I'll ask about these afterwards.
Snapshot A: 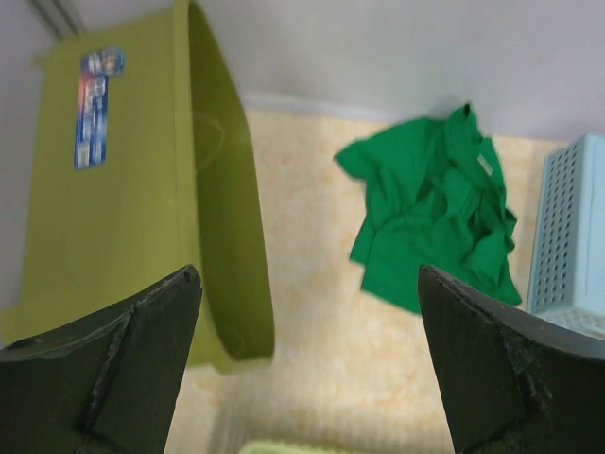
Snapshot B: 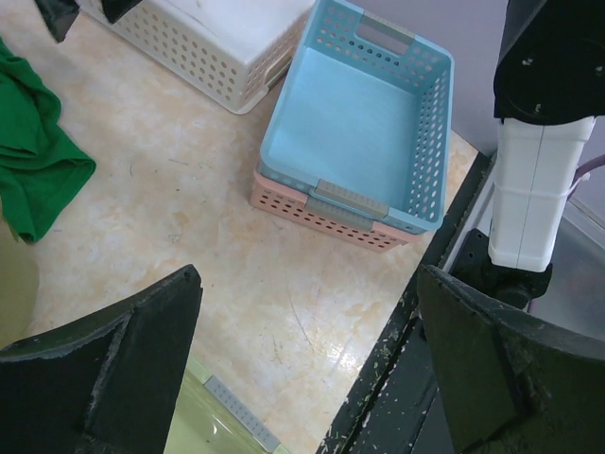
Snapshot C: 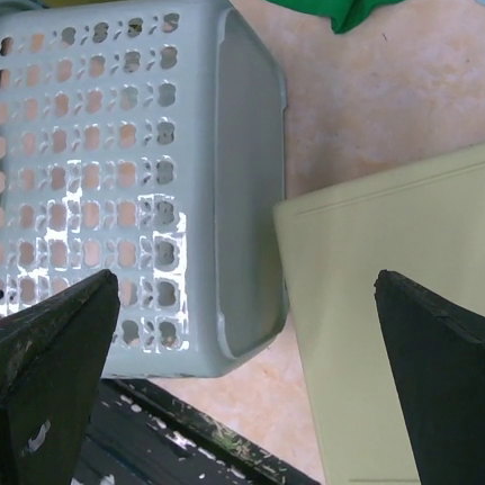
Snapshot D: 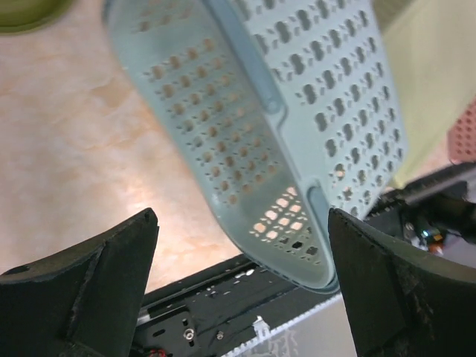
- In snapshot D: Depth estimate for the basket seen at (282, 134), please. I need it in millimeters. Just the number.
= 174
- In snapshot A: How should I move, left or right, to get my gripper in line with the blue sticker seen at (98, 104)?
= left
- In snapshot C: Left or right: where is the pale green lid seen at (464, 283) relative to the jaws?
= right
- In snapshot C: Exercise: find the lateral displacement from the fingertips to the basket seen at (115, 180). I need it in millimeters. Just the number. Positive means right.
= -77
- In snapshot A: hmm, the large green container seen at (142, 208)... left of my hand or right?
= left
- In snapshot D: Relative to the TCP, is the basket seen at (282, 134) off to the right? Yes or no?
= yes
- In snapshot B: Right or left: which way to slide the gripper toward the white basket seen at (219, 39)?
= left
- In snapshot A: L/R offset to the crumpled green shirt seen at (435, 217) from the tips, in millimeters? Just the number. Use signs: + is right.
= 177
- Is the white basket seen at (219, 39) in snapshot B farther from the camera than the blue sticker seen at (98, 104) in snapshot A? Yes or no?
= yes
